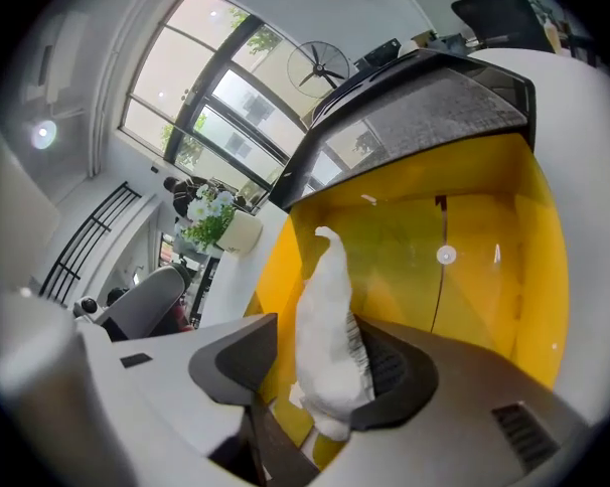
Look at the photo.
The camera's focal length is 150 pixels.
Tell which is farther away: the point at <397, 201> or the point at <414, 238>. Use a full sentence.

In terms of distance to the camera, between the point at <397, 201> and the point at <414, 238> the larger belongs to the point at <397, 201>.

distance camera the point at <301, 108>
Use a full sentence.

The z-distance from the camera to the point at <301, 108> is 2275 mm.

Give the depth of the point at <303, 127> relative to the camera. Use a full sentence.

From where the picture was taken, the point at <303, 127> is about 2552 mm away.

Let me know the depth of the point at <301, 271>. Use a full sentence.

The point at <301, 271> has a depth from the camera of 173 mm.

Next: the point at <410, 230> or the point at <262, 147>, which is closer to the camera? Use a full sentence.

Between the point at <410, 230> and the point at <262, 147>, the one more in the foreground is the point at <410, 230>.

